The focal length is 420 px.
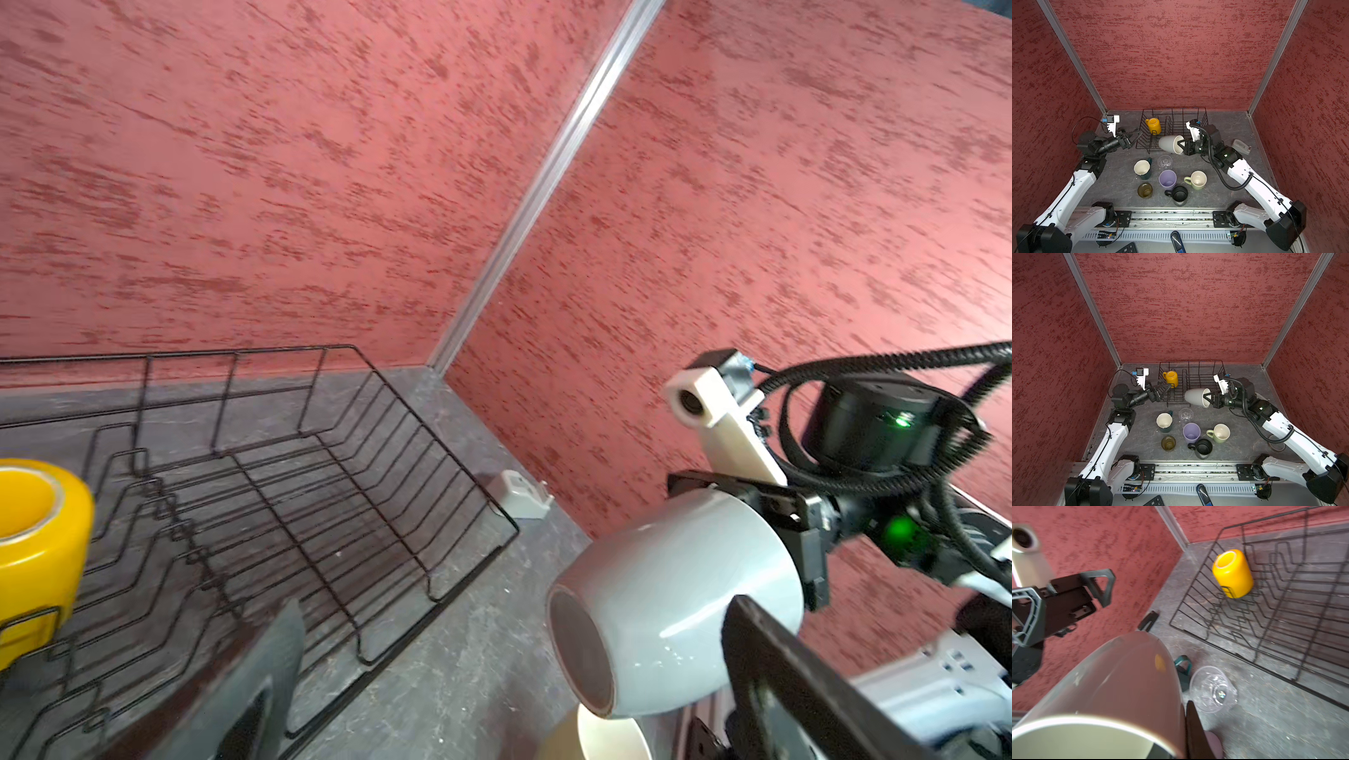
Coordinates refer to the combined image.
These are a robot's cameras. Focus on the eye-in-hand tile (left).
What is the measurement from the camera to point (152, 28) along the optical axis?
0.341m

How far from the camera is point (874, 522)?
0.303m

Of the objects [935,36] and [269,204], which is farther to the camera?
[935,36]

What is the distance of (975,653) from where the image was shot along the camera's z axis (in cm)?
40.2

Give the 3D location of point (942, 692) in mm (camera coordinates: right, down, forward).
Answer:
(416, 278, 399)

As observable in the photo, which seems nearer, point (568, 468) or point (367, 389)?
point (367, 389)

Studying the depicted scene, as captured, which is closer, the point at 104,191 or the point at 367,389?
the point at 104,191

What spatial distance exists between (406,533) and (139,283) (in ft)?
1.303

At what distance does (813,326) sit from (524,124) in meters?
0.576

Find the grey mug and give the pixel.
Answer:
(670, 605)

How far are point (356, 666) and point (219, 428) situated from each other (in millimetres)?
285

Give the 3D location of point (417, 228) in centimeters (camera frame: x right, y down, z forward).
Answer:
(-14.5, -23.3, 70.4)

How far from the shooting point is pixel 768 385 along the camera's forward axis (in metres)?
0.285

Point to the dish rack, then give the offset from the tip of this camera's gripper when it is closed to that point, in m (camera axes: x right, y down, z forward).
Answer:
[369, 502], offset (-0.175, 0.094, 0.448)

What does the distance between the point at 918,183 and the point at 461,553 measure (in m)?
0.831

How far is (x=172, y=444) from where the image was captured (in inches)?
18.41

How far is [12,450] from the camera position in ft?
1.235

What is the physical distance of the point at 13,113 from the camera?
31.9 cm

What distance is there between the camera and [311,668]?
0.377m
